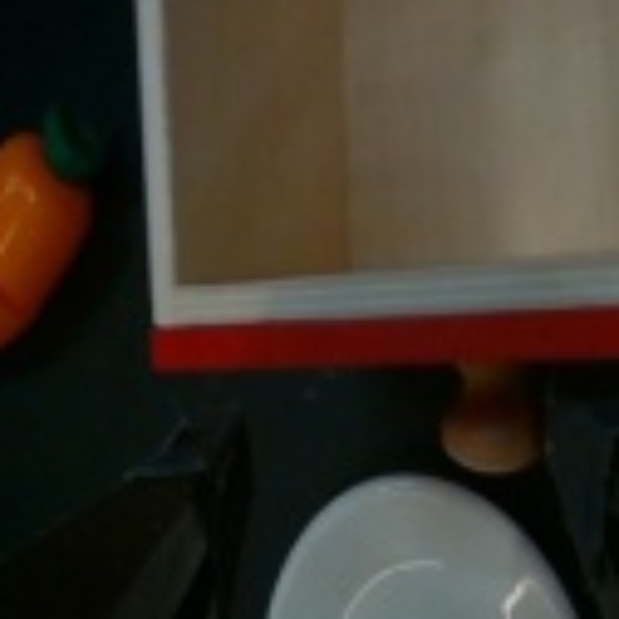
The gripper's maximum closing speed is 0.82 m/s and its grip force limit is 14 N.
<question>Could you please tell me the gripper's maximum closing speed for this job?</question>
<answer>The maximum closing speed is 0.82 m/s.</answer>
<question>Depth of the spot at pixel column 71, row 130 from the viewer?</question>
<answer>0.241 m</answer>
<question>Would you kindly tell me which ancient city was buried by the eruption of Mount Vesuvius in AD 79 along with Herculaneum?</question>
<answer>Pompeii was buried by that eruption along with Herculaneum.</answer>
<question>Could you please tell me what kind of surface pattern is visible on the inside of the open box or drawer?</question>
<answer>It has a light brown wood look, with one darker section beside a paler one.</answer>
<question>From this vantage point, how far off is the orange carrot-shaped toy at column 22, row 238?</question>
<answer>0.242 m</answer>
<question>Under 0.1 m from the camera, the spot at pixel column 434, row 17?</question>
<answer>nope</answer>
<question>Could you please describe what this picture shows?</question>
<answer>A close view of a dark surface shows part of an open wooden drawer or box with a red front and a wooden knob, an orange toy with a green top on the left, a smooth pale rounded object at the bottom, and dark gripper fingers at the lower edges.</answer>
